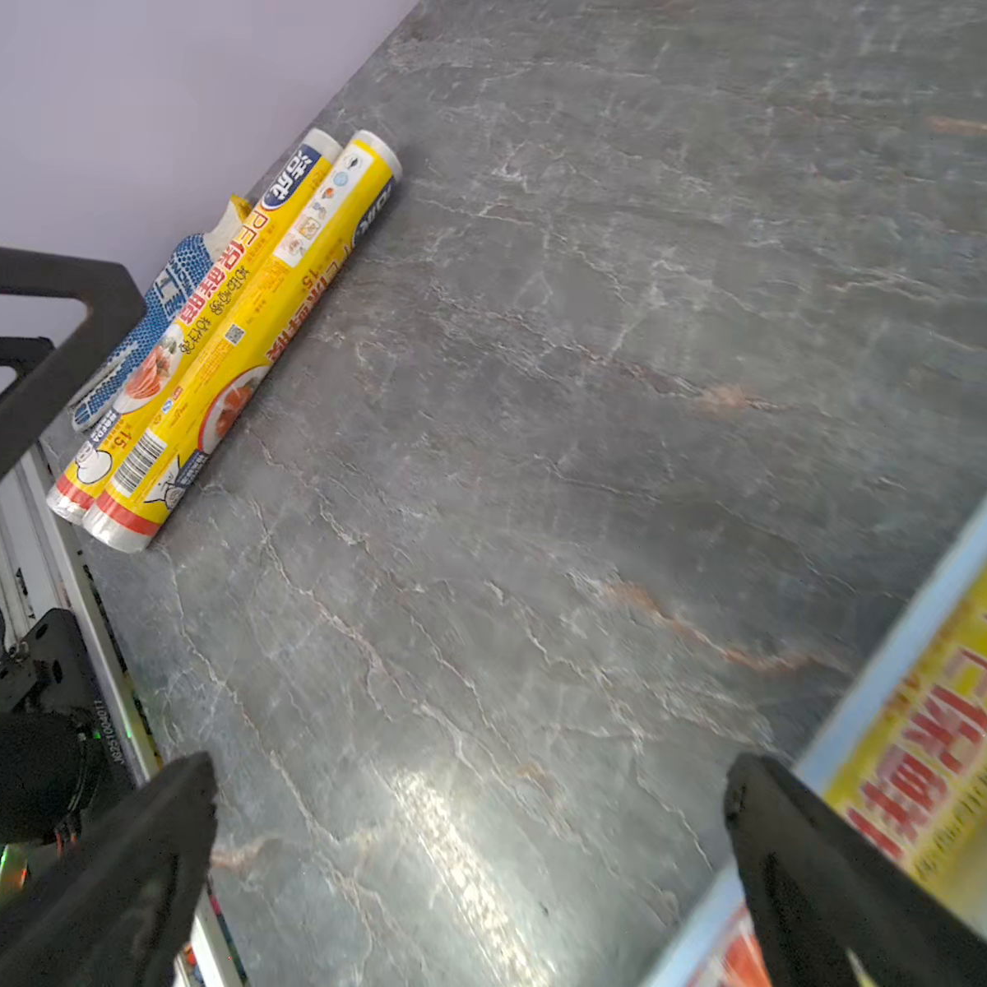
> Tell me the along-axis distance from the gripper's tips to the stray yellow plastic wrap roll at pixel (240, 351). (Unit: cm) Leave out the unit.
28.4
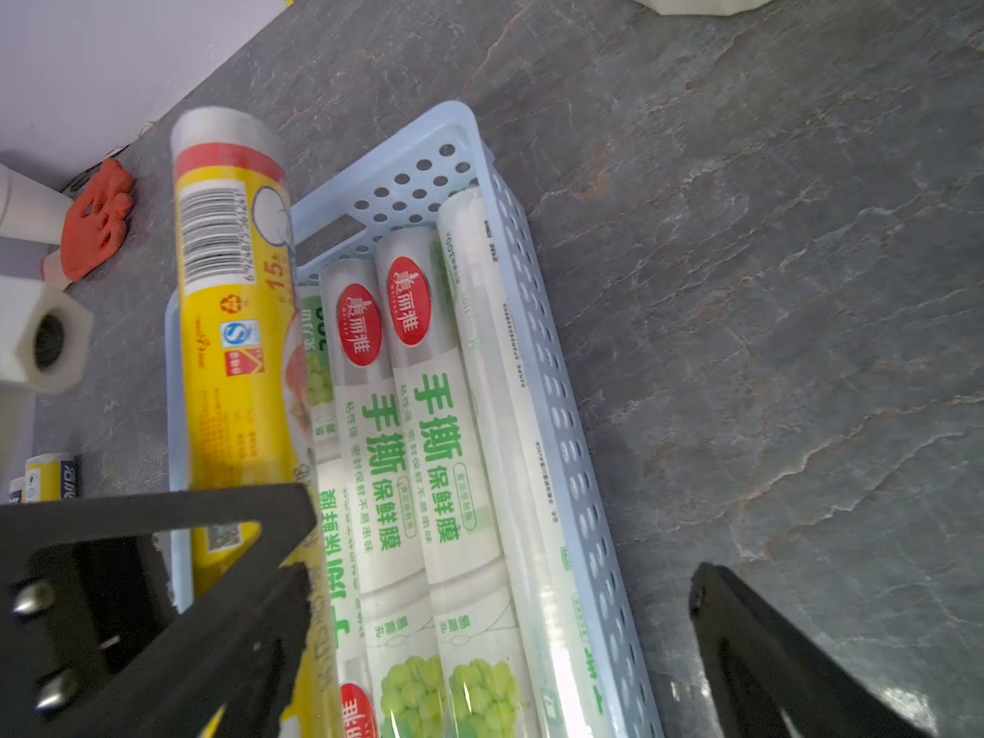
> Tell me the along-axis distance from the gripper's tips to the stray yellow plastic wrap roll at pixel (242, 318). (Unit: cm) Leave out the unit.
6.4
